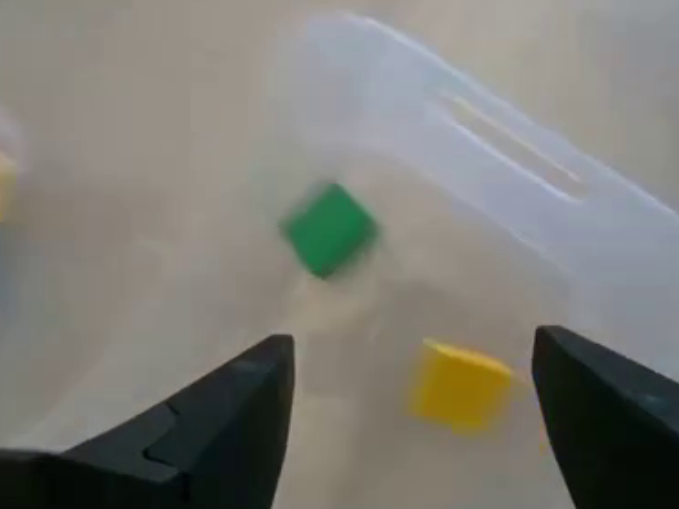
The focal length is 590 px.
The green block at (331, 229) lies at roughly 22.2 centimeters from the camera.
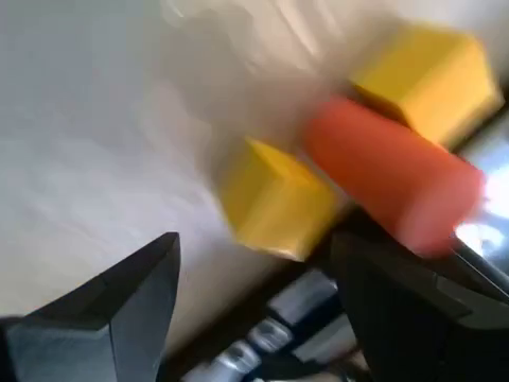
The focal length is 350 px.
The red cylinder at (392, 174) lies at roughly 10.8 centimeters from the camera.
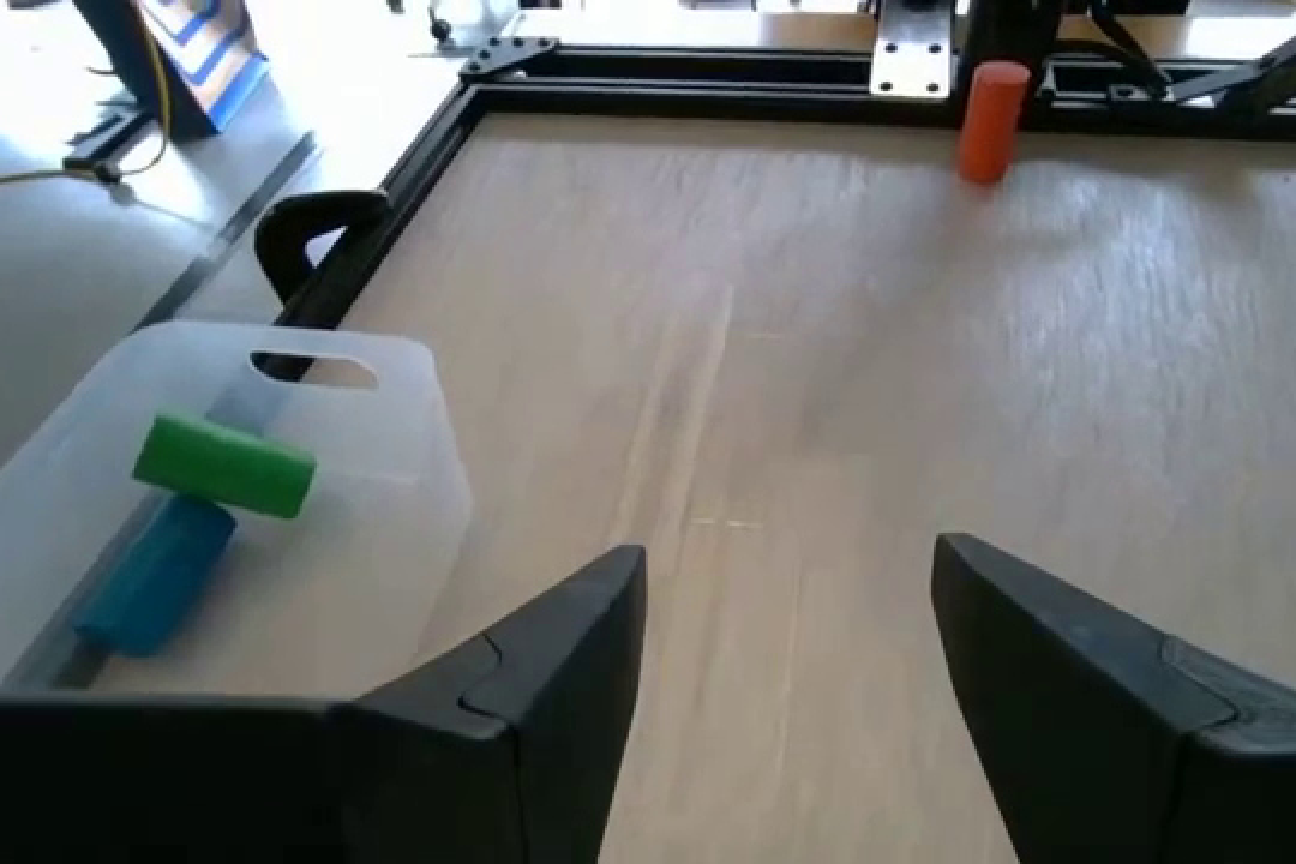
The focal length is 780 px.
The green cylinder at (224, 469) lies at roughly 31.2 centimeters from the camera.
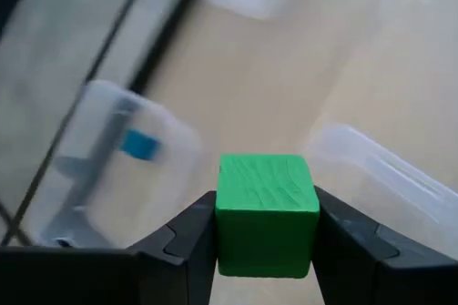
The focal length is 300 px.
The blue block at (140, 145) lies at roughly 36.4 centimeters from the camera.
